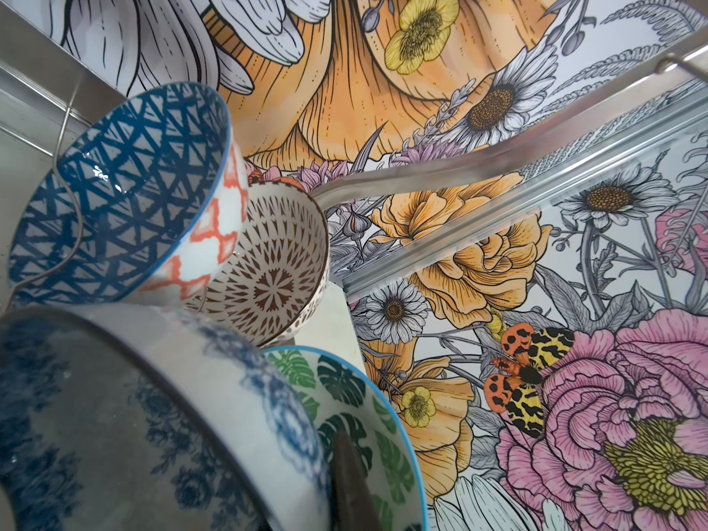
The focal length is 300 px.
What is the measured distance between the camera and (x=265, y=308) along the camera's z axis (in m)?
0.212

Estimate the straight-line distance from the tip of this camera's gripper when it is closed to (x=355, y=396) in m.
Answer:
0.058

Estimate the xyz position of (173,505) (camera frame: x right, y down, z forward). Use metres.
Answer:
(-0.071, 0.089, 0.105)

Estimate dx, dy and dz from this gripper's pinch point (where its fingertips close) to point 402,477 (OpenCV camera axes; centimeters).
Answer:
(3.2, 2.9, 3.4)

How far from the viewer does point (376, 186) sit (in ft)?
0.763

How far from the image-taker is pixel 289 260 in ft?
0.731

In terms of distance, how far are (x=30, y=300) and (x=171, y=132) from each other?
0.101 m

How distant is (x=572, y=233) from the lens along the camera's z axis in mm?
515

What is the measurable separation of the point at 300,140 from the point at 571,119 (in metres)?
0.230

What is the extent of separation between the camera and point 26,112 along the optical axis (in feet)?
0.494

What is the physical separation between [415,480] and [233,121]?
30.0 cm

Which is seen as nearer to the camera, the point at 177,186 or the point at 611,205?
the point at 177,186

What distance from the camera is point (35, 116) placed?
0.501ft

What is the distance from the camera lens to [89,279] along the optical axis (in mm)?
135

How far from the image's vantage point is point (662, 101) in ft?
1.540

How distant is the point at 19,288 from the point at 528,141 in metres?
0.263

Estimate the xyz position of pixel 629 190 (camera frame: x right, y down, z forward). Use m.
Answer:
(0.404, -0.102, 0.503)

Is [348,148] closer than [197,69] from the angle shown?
No

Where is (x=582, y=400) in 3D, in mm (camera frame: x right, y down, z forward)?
(314, 176, 446)

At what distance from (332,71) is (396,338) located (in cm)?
43.6

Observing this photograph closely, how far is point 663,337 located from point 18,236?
646 millimetres

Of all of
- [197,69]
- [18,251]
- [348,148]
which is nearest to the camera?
[18,251]

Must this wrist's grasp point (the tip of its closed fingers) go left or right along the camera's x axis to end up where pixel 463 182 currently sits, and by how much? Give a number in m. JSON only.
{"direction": "right", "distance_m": 0.084}

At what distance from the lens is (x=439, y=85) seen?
12.94 inches

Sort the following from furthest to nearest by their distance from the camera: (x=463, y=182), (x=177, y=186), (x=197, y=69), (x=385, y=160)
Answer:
(x=385, y=160), (x=197, y=69), (x=463, y=182), (x=177, y=186)

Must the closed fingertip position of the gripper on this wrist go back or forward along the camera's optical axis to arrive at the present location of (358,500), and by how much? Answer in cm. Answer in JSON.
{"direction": "back", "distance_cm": 2.7}

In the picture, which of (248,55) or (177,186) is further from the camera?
(248,55)
